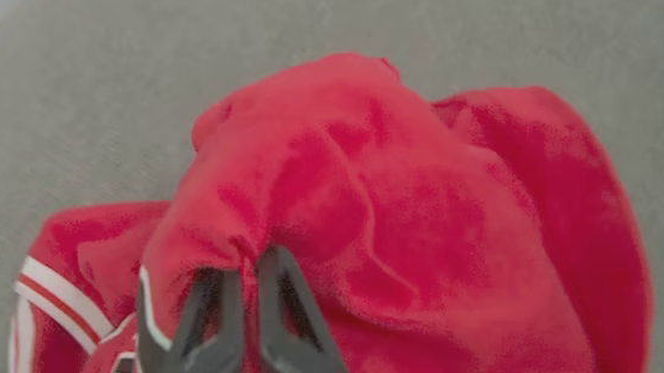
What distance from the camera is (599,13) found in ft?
1.145

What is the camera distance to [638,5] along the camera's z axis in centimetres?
35.3

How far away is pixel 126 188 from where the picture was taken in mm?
289

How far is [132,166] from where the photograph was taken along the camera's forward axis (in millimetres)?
295

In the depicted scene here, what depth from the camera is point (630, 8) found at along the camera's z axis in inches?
13.85

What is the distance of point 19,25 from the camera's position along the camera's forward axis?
13.75 inches

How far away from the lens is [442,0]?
0.348 metres

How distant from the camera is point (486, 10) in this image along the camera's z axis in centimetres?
34.7

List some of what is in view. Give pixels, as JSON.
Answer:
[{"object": "fleecy red garment", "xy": [448, 240]}]
